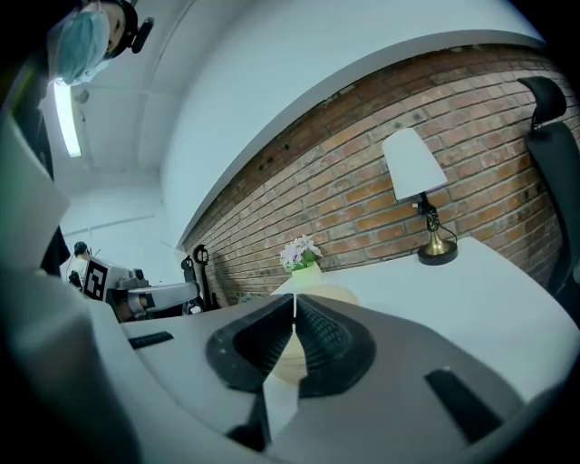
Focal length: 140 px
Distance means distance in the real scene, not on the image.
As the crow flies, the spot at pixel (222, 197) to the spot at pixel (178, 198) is 0.86 meters.
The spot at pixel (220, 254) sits 1.23 meters from the camera.
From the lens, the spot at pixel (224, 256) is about 1.20 meters away.
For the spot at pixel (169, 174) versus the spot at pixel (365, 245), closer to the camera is the spot at pixel (365, 245).
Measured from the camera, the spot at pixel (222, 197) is 1.01 meters away.
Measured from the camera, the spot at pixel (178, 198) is 1.33 meters away.
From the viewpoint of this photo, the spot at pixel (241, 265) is 1.05 meters away.
